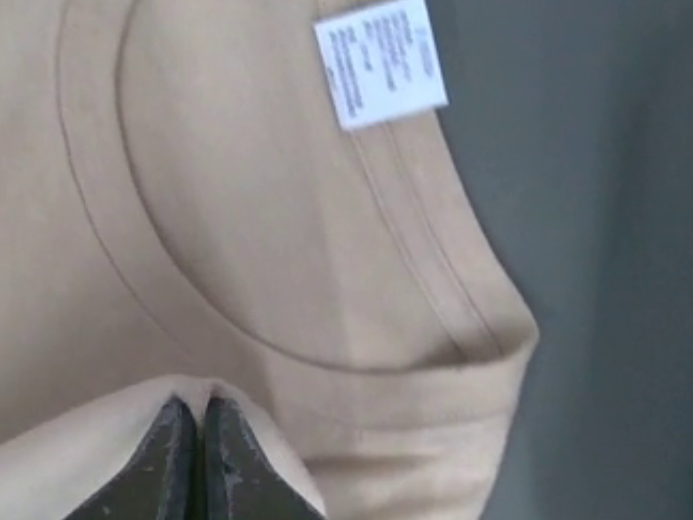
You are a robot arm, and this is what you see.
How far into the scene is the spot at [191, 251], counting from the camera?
Roughly 25.6 centimeters from the viewpoint.
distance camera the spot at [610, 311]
It's roughly 27.1 centimeters from the lens.
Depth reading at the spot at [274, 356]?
The depth is 26.7 centimeters.
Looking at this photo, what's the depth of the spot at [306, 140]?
It's 25.1 centimeters away.
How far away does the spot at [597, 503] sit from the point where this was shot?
28.8 centimeters or so.
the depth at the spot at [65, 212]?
Estimated at 25.0 centimeters.
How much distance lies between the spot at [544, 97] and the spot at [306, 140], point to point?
~6.9 centimeters
